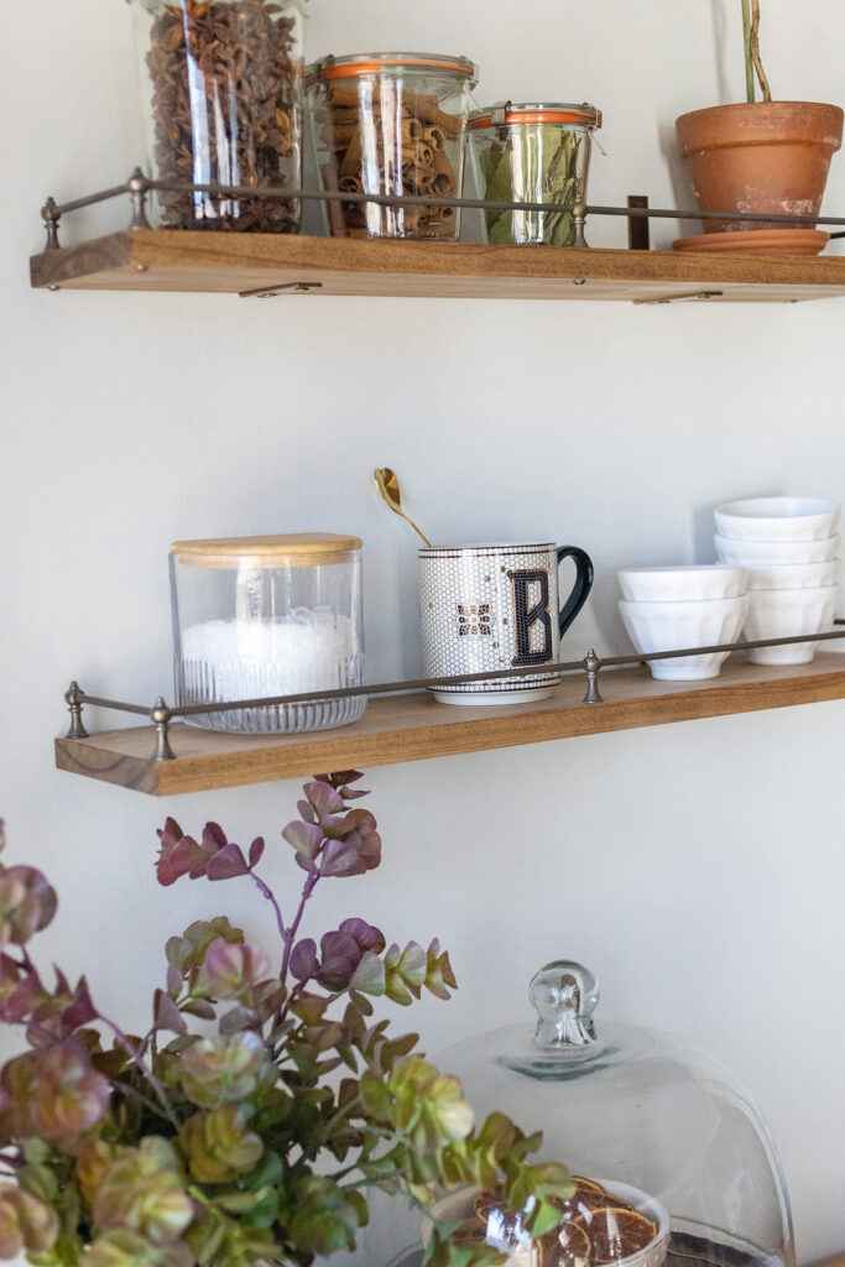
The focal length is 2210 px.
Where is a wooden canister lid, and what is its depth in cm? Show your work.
Pixel: (269, 549)
Endpoints: (172, 552), (360, 547)
Apparent size = sqrt((360 - 172)^2 + (552 - 547)^2) = 188 px
Real size ≈ 11.4 cm
Depth = focal length * real size / apparent size = 2210 * 11.4 / 188 = 134.0 cm
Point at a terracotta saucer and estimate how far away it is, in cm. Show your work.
Pixel: (757, 243)
Endpoints: (672, 244), (829, 241)
Apparent size = sqrt((829 - 672)^2 + (244 - 241)^2) = 157 px
Real size ≈ 11.0 cm
Depth = focal length * real size / apparent size = 2210 * 11.0 / 157 = 154.8 cm
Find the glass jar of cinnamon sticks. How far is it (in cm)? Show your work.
Pixel: (391, 140)
Endpoints: (385, 53), (400, 238)
Apparent size = sqrt((400 - 385)^2 + (238 - 53)^2) = 186 px
Real size ≈ 11.4 cm
Depth = focal length * real size / apparent size = 2210 * 11.4 / 186 = 135.5 cm
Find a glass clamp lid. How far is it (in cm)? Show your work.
Pixel: (394, 64)
Endpoints: (311, 67), (476, 66)
Apparent size = sqrt((476 - 311)^2 + (67 - 66)^2) = 165 px
Real size ≈ 10.2 cm
Depth = focal length * real size / apparent size = 2210 * 10.2 / 165 = 136.6 cm
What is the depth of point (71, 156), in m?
1.367
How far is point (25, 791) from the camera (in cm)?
137.9
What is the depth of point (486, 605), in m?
1.433
